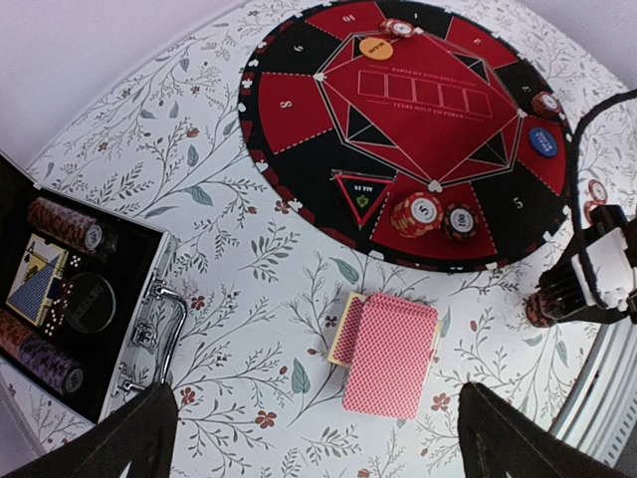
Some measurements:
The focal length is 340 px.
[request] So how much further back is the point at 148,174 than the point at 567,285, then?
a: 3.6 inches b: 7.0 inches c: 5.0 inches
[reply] b
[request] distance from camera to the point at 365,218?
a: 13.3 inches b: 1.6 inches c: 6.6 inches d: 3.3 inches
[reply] a
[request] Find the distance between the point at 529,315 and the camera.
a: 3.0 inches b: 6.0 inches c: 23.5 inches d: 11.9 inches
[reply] d
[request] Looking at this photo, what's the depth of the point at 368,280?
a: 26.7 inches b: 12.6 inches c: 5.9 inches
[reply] b
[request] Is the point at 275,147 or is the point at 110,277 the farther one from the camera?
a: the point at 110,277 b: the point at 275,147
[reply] b
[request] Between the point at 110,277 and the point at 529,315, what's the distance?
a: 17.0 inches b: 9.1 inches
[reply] a
